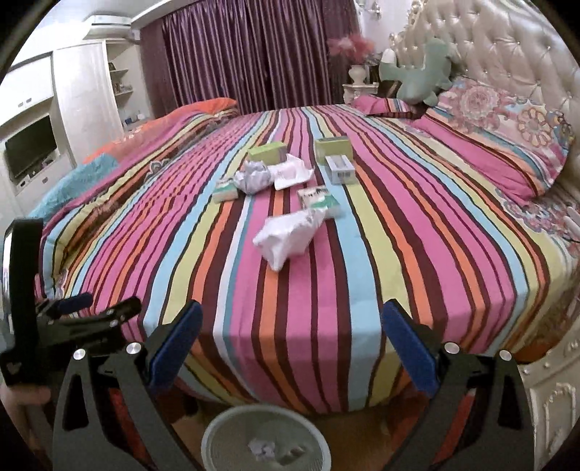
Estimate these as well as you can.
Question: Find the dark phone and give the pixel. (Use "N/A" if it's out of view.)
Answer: N/A

Question: For this image, determine the depth of the bed at pixel (x=417, y=254). Report lengths in meters. Digits only. (Use "N/A" if it's out of view.)
Answer: 0.256

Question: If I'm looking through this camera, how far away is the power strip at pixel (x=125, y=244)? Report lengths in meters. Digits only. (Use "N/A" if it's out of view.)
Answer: N/A

Question: Looking at this photo, what's the depth of the spot at pixel (x=319, y=89)? Report lengths in meters. Digits only.
Answer: 2.367

Question: Estimate the true distance between the spot at pixel (x=265, y=160) and the spot at pixel (x=129, y=270). Report lengths in meters. Digits only.
Answer: 0.374

Question: The curtains at pixel (x=247, y=54) — depth? Report lengths in meters. Digits only. (Use "N/A" if it's out of view.)
Answer: 2.029

Question: Determine the distance from the spot at pixel (x=328, y=214) to the crumpled white paper at pixel (x=290, y=236). Report lengths in meters. Digits only. (Use "N/A" if it's out of view.)
Answer: 0.109

Question: Where in the image can you see the bedspread? (Use "N/A" if it's out of view.)
Answer: (x=326, y=290)

